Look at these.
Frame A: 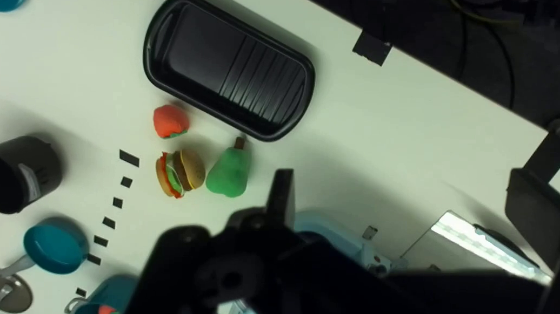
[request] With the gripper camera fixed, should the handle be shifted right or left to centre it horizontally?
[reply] right
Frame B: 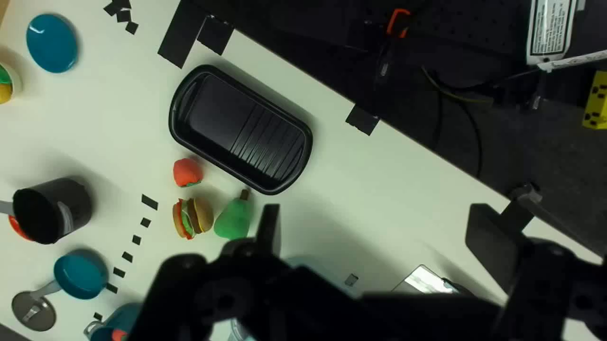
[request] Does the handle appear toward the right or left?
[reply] left
